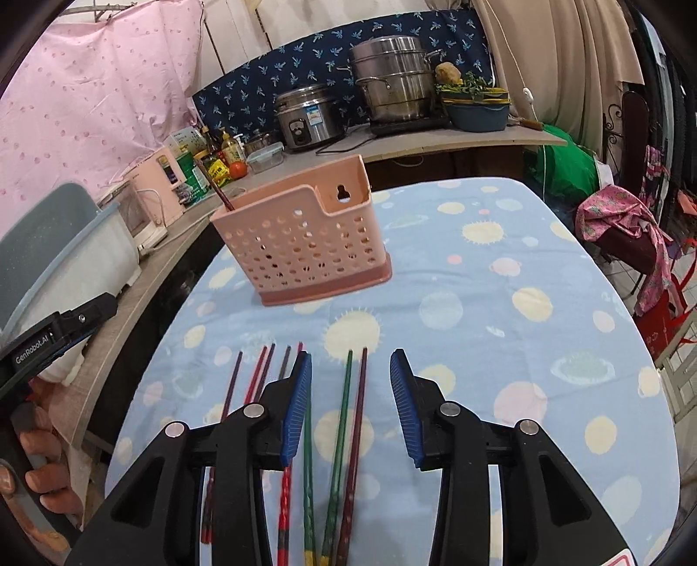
Estimate the camera's range to the point at <323, 298>.
(a) 104 centimeters
(b) 72 centimeters
(c) 49 centimeters
(d) 34 centimeters
Answer:
(d)
Work out how far the point at <151, 239> is from the camera's viewpoint.
(a) 58 centimeters
(b) 82 centimeters
(c) 114 centimeters
Answer:
(a)
Tell me which of the point at <310, 478> and the point at <448, 264> sits nearer to the lens.
(a) the point at <448, 264>
(b) the point at <310, 478>
Answer:
(b)
What's the z-distance of the point at <310, 272> from the camera?
(a) 32 centimeters
(b) 16 centimeters
Answer:
(a)
Could you figure out which of the point at <310, 461> and the point at <394, 80> is farther away?
(a) the point at <394, 80>
(b) the point at <310, 461>
Answer:
(a)
Estimate the distance that separates the point at <310, 461> and the point at <448, 264>.
(a) 26 centimeters
(b) 50 centimeters
Answer:
(a)
Judging from the image, how far is the point at <310, 478> from the point at <310, 272>?
(a) 68 centimeters
(b) 39 centimeters
(c) 22 centimeters
Answer:
(c)
